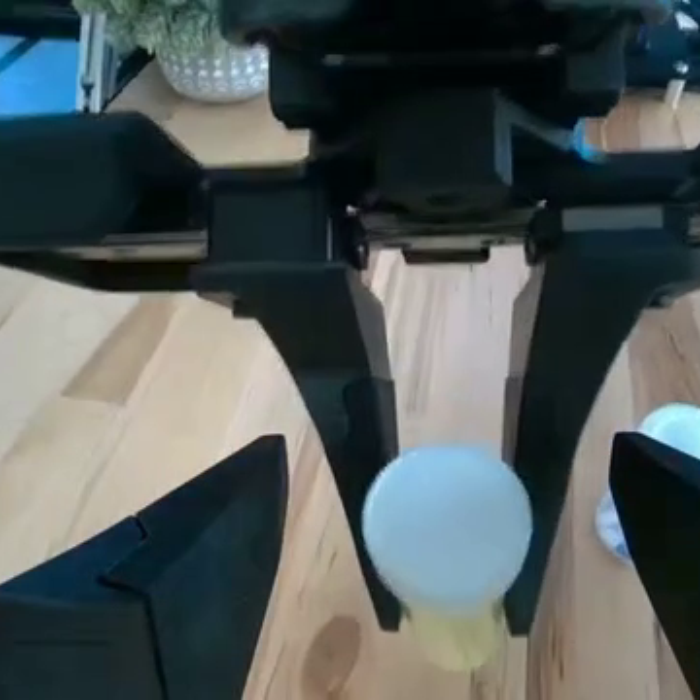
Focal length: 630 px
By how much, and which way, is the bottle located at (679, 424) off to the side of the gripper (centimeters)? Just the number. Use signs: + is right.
8.1

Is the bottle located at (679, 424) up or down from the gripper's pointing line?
down

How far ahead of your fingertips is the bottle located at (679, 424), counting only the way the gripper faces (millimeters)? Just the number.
87

